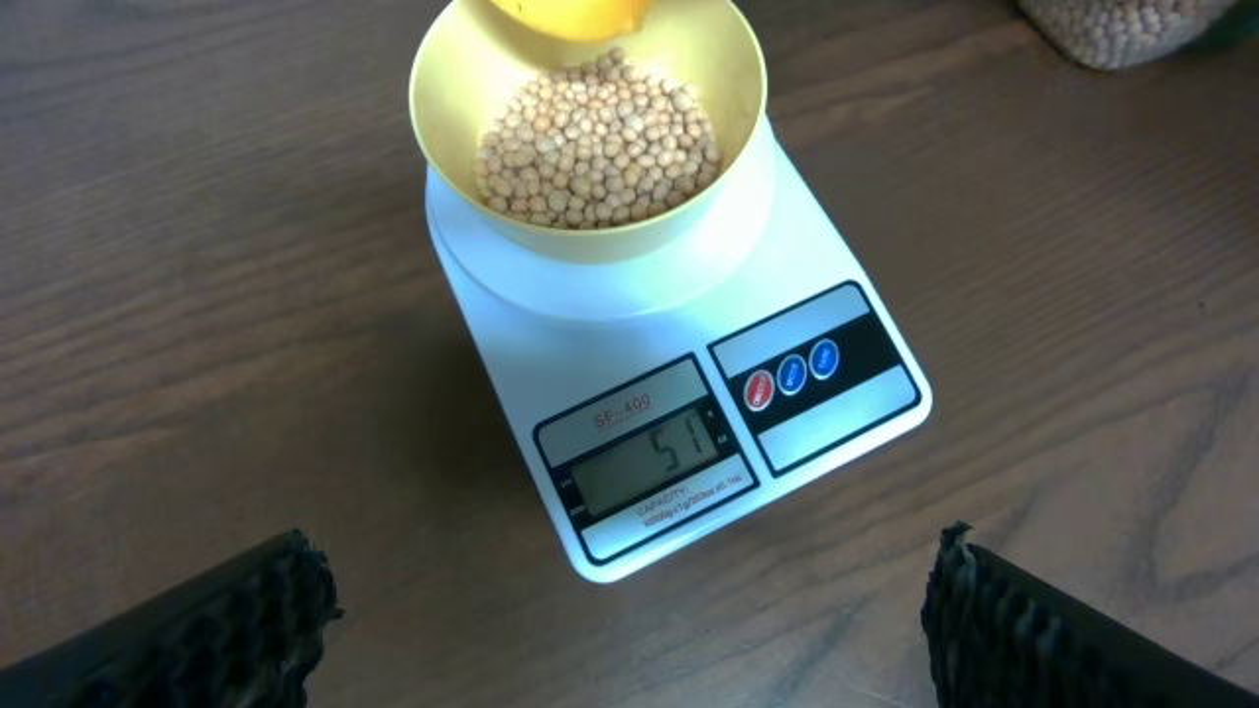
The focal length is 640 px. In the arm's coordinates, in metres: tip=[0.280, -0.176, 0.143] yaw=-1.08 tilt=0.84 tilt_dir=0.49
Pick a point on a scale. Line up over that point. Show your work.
Scale: at (677, 394)
Where the gripper would land: (629, 600)
Error right in the image ≈ 0.017 m
Error up in the image ≈ 0.072 m
Image right, in the arm's axes = (cos(yaw), sin(yaw)) = (cos(-1.08), sin(-1.08)) = (0.471, -0.882)
Image up, in the arm's axes = (-sin(yaw), cos(yaw)) = (0.882, 0.471)
Move = error right · image right + error up · image up = 0.017 · (0.471, -0.882) + 0.072 · (0.882, 0.471) = (0.072, 0.019) m
Goal = tip + move = (0.280, -0.176) + (0.072, 0.019) = (0.352, -0.157) m
Distance to move = √(0.072² + 0.019²) = 0.074 m
Already lined up (within 0.02 m)? 0.074 ≥ 0.02, so no
